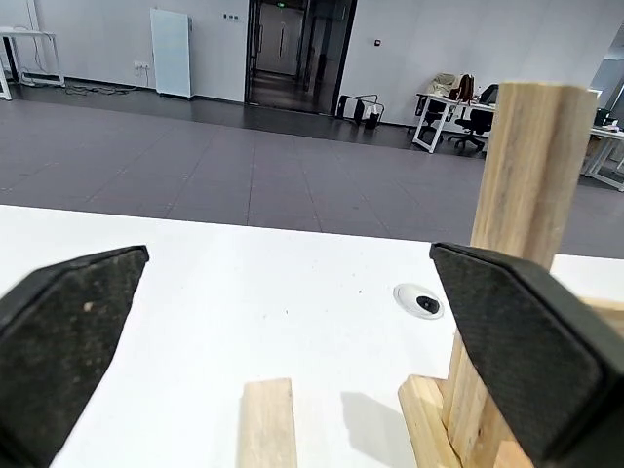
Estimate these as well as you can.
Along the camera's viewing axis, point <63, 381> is 6 centimeters out.
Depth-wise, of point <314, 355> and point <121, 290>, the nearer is point <121, 290>.
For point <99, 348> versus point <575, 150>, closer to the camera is point <99, 348>.
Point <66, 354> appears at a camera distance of 6 centimeters.
